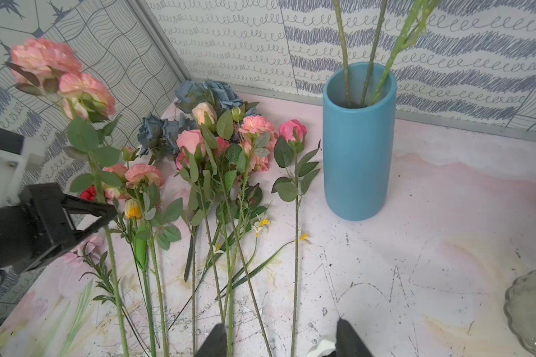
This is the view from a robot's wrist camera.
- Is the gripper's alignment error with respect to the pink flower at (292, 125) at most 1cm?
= no
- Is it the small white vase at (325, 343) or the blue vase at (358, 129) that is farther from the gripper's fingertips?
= blue vase
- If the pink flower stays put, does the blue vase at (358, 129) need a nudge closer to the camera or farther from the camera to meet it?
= farther
